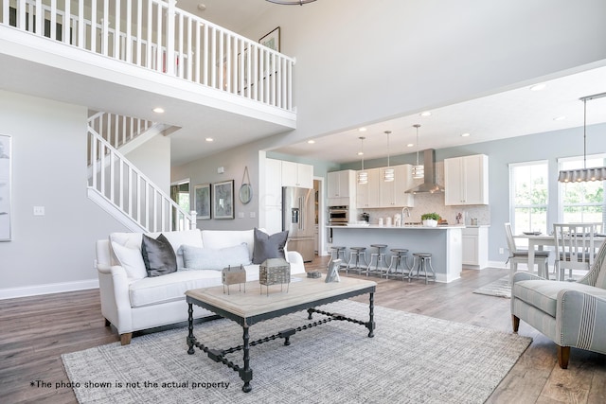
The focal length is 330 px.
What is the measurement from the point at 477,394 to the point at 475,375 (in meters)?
0.25

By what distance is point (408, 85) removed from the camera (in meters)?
4.26

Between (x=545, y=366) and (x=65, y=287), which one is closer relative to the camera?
(x=545, y=366)

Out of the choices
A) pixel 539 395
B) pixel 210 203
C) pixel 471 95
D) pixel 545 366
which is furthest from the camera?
pixel 210 203

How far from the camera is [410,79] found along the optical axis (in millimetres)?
4238

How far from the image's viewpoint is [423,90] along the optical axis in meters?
4.10

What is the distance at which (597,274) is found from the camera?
8.64 feet

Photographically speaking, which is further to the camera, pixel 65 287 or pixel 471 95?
pixel 65 287

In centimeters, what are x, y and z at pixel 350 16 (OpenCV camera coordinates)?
(73, -284, 504)

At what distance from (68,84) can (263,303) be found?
12.3ft

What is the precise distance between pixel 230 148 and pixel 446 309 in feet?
17.9

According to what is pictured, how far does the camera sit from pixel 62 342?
8.71 feet

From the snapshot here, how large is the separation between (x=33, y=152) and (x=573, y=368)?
6088 millimetres

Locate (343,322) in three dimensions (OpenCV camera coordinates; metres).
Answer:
(0.38, 1.14, 3.13)

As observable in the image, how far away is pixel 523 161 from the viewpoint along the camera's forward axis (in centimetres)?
670

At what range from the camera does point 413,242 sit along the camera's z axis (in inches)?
223

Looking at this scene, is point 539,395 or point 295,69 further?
point 295,69

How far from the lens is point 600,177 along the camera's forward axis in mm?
4426

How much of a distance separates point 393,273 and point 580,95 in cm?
375

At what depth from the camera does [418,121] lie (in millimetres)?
5590

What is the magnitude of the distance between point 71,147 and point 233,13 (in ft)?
13.9

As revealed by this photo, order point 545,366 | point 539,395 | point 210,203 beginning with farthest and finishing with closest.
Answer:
1. point 210,203
2. point 545,366
3. point 539,395

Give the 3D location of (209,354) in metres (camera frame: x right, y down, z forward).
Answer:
(-0.61, 1.00, 2.17)
